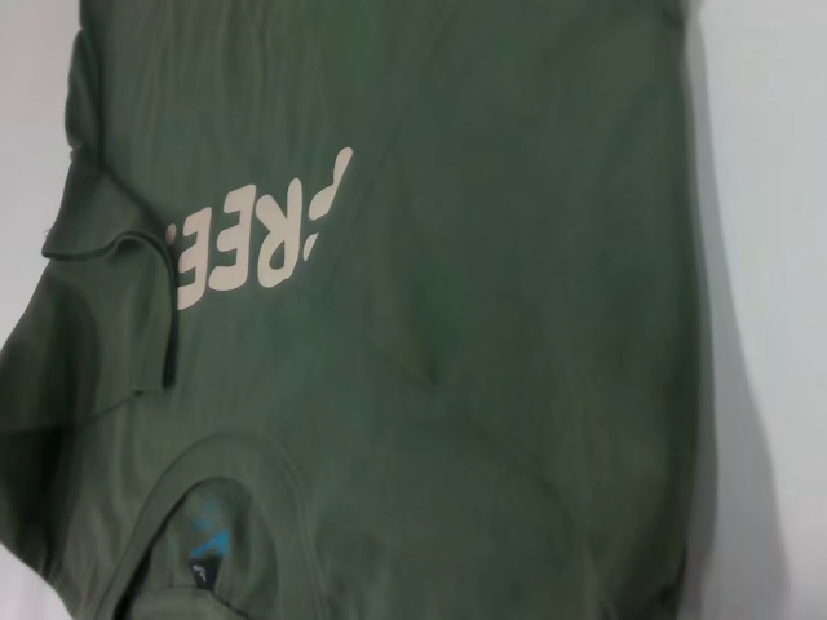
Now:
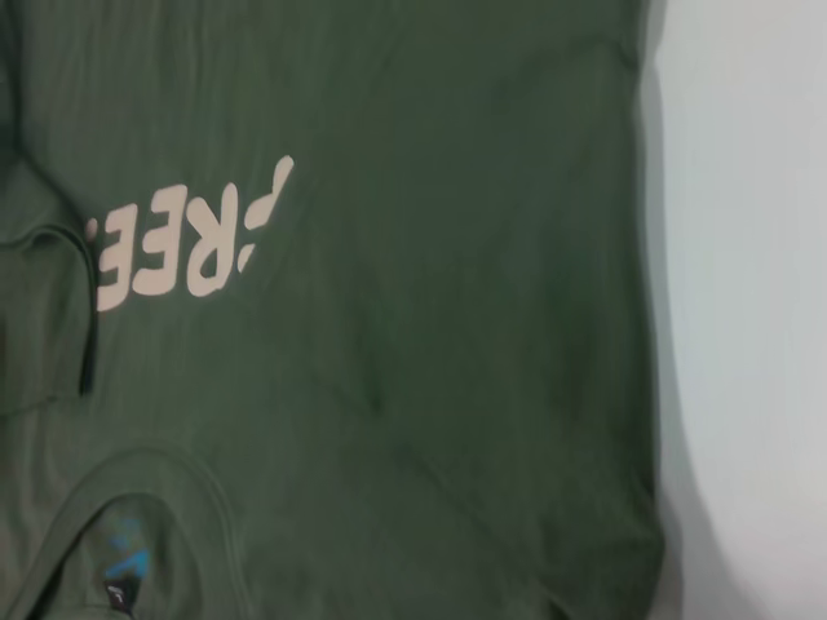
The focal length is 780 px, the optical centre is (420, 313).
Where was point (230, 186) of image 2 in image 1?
[295, 181]
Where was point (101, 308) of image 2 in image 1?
[181, 306]
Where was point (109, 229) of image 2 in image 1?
[186, 232]
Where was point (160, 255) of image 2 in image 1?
[233, 252]
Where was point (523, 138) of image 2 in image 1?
[570, 105]
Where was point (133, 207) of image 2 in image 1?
[208, 210]
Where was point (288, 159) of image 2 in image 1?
[348, 150]
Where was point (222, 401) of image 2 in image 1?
[292, 384]
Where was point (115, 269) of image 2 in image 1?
[193, 269]
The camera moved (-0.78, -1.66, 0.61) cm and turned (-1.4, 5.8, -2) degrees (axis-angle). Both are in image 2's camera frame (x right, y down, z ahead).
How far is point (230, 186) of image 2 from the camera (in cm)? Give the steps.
Same point in image 1: (295, 181)
Lens distortion: small
With the camera's turn undone = (295, 181) rotated by (1.4, -5.8, 2) degrees = (217, 152)
Disparity in y = 152 - 186 = -34 px
Pixels from centre = 152 - 313 = -161 px
Depth = (focal length · move down - pixels from centre · move ahead) / disparity = (780 · (-1.66) - (-161) · 0.61) / (-34) = (-1294.8 - (-98.21)) / (-34) = -1196.59 / (-34) = 35.2 cm
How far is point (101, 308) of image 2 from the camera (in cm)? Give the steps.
Same point in image 1: (181, 306)
Lens distortion: small
With the camera's turn undone = (181, 306) rotated by (1.4, -5.8, 2) degrees = (92, 276)
Disparity in y = 276 - 308 = -32 px
Pixels from centre = 276 - 313 = -37 px
Depth = (focal length · move down - pixels from centre · move ahead) / disparity = (780 · (-1.66) - (-37) · 0.61) / (-32) = (-1294.8 - (-22.57)) / (-32) = -1272.23 / (-32) = 39.8 cm
